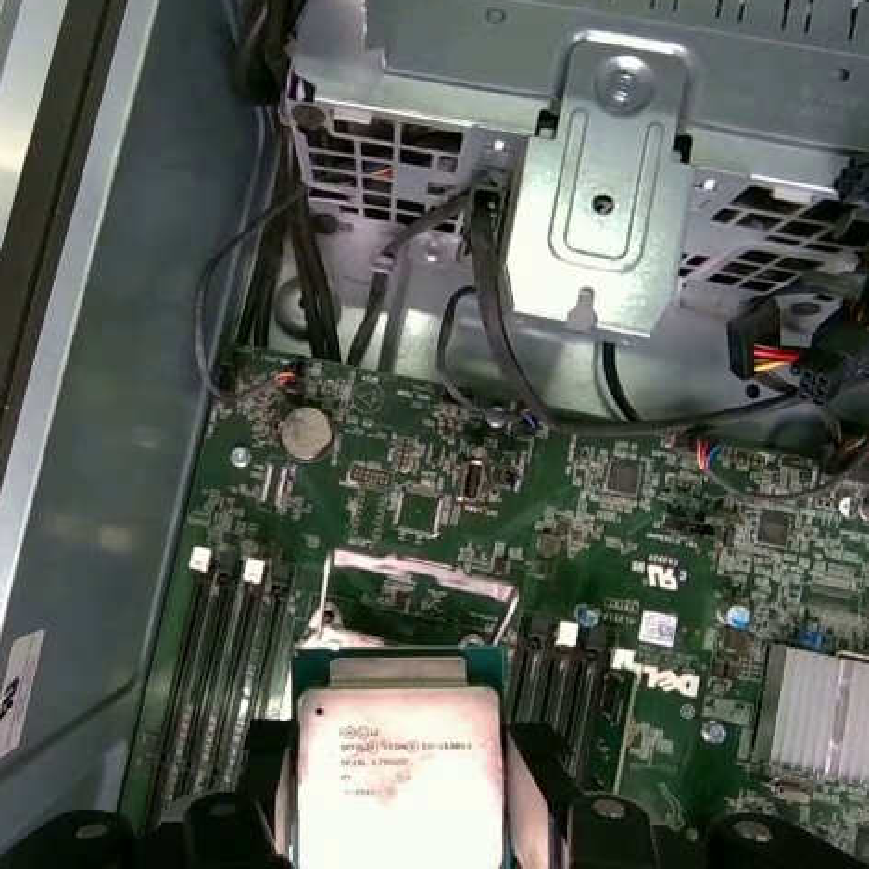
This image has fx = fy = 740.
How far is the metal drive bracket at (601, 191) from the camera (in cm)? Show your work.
Real size ≈ 8.5 cm
Edge pixels: (580, 328), (624, 46)
Size in the image = √((624 − 580)² + (328 − 46)²) = 285 px
Depth = focal length × real size ÷ size in the image = 740 × 8.5 ÷ 285 = 22.1 cm
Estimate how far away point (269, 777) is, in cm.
12.5
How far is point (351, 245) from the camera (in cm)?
31.4
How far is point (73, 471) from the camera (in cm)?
18.1
